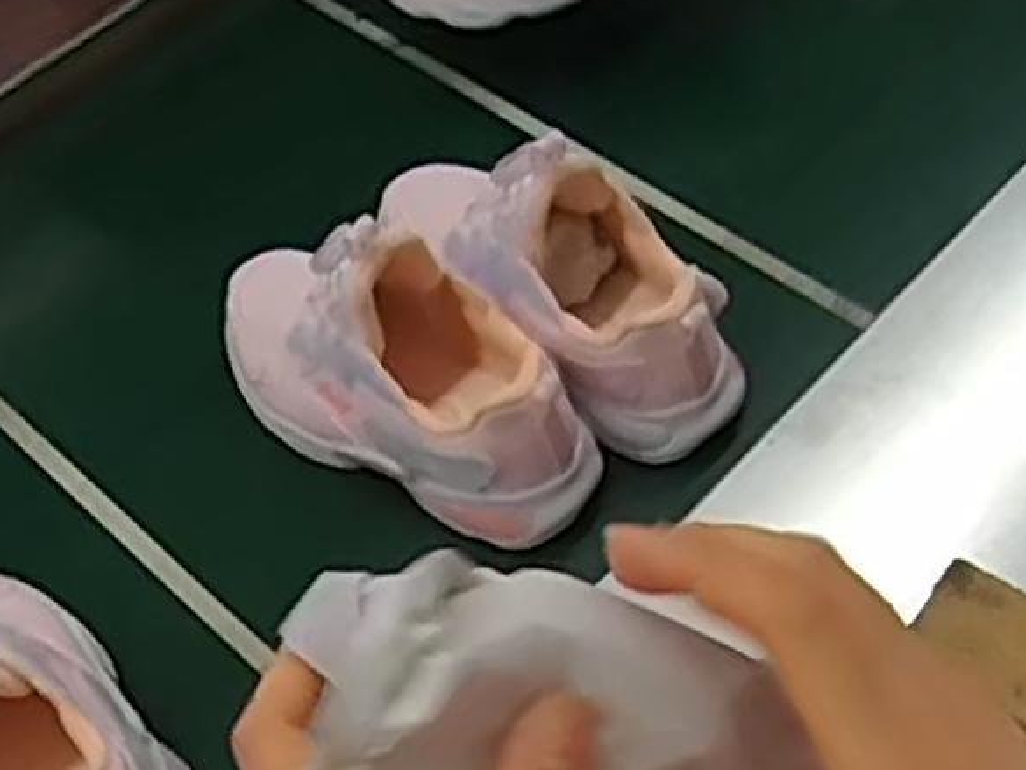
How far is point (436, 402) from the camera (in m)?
0.54
